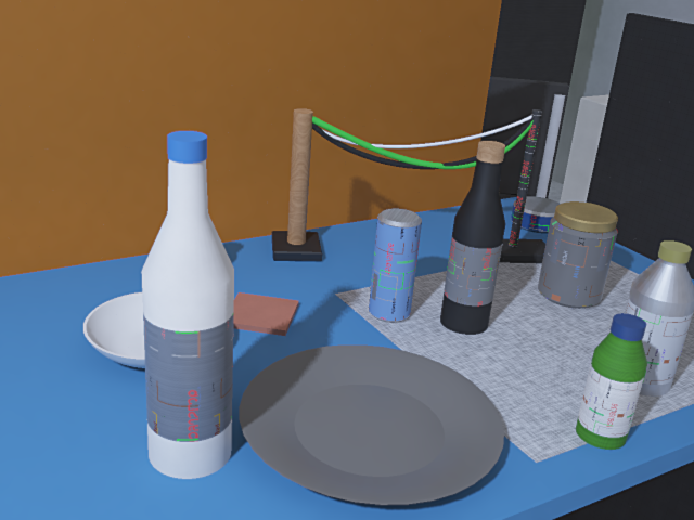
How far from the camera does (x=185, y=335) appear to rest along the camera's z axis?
632 mm

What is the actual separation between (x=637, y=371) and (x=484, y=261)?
0.24 metres

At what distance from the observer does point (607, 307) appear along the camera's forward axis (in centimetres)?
106.6

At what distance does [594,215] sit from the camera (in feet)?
3.37

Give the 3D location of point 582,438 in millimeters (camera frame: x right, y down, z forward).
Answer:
(233, 177, 791)

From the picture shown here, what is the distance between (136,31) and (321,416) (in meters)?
0.65

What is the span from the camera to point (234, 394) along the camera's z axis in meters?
0.81

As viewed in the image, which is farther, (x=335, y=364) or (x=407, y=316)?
(x=407, y=316)

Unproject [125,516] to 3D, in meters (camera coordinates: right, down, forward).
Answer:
(-0.183, 0.212, 0.645)

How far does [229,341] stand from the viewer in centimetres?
66.4

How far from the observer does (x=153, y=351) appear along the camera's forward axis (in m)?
0.65

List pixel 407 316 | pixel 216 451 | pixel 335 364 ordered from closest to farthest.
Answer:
pixel 216 451 → pixel 335 364 → pixel 407 316

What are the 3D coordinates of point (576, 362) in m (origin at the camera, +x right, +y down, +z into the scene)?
(0.266, 0.119, 0.929)

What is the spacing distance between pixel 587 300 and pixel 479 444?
37.2 cm

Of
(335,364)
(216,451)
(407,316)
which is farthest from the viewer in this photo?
(407,316)

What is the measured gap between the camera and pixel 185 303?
620 mm

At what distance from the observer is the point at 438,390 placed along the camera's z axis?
832 millimetres

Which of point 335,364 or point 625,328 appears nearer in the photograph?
point 625,328

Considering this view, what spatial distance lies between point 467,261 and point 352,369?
7.61 inches

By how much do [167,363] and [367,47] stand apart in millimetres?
830

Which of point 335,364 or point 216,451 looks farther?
point 335,364

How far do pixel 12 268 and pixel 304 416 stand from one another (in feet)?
1.99

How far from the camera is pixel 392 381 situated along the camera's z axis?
2.783 feet
